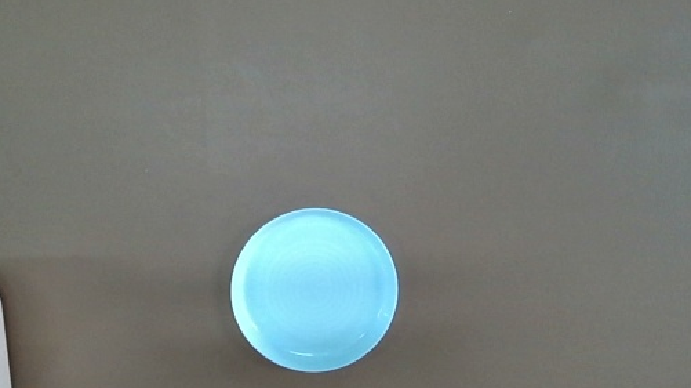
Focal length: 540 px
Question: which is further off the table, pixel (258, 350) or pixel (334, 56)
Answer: Pixel (258, 350).

